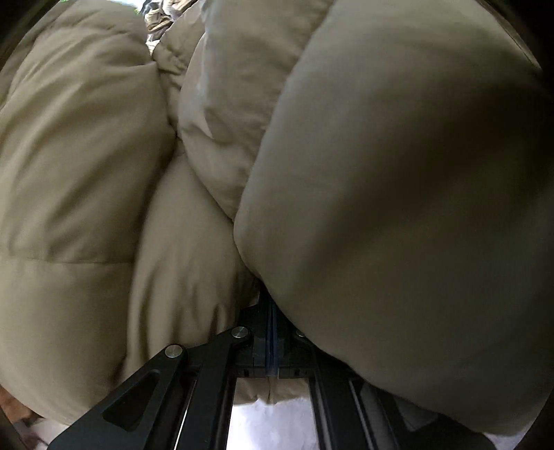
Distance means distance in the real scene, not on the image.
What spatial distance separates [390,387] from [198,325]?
79 mm

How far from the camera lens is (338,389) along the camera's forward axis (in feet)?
0.16

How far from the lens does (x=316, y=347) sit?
7.0 cm

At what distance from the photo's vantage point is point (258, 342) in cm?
7.5

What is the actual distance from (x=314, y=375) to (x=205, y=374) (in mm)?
36

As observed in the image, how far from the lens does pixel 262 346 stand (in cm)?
7.4

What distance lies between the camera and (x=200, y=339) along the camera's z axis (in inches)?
3.27

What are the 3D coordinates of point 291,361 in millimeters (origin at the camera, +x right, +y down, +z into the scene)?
(7, 45, 67)

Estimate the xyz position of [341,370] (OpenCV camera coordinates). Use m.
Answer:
(0.023, 0.045, 0.058)

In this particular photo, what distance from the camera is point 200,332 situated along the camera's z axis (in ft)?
0.28

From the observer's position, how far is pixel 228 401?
0.05m

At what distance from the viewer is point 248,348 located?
7.4cm

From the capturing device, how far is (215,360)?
6.2 centimetres

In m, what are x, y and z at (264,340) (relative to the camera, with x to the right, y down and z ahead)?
(-0.002, 0.041, 0.077)

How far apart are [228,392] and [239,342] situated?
21mm

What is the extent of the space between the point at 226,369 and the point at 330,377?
34 mm
